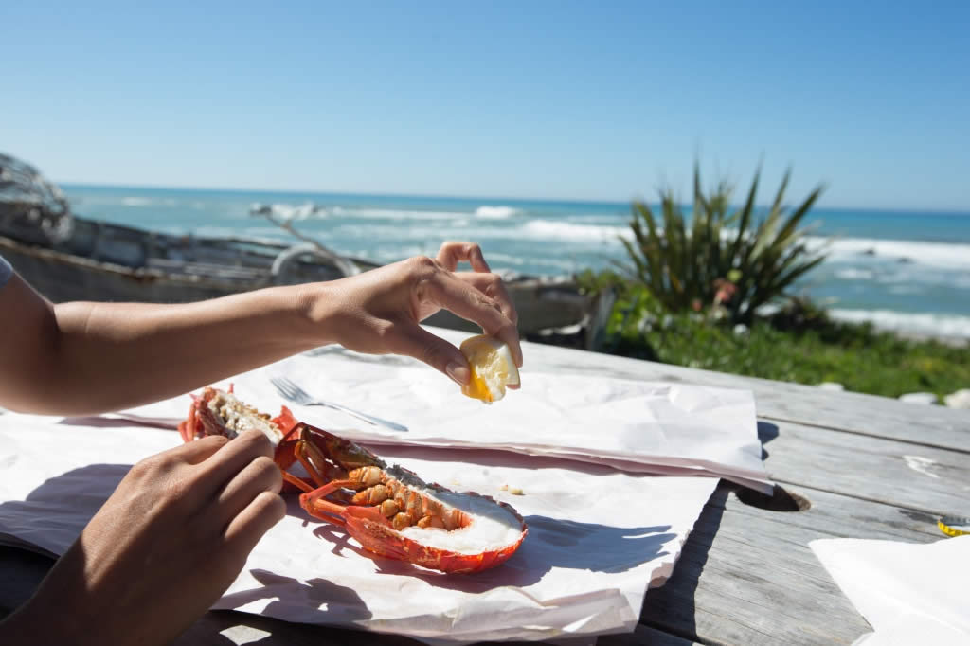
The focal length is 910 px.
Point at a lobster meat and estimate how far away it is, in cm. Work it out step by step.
Location: (370, 493)
Endpoints: (190, 408), (508, 557)
Size in the image = sqrt((508 - 190)^2 + (557 - 408)^2) = 351 px
Real size ≈ 24.0 cm
Depth = focal length * real size / size in the image = 910 * 24.0 / 351 = 62.2 cm
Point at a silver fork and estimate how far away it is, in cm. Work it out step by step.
Location: (314, 402)
Endpoints: (270, 382), (405, 431)
Size in the image = sqrt((405 - 270)^2 + (431 - 382)^2) = 144 px
Real size ≈ 14.2 cm
Depth = focal length * real size / size in the image = 910 * 14.2 / 144 = 89.7 cm
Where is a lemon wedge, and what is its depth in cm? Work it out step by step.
Location: (489, 367)
Endpoints: (482, 334), (494, 401)
Size in the image = sqrt((494 - 482)^2 + (401 - 334)^2) = 68 px
Real size ≈ 4.4 cm
Depth = focal length * real size / size in the image = 910 * 4.4 / 68 = 58.9 cm
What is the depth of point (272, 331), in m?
0.663
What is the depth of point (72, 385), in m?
0.716
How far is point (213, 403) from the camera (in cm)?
76.4
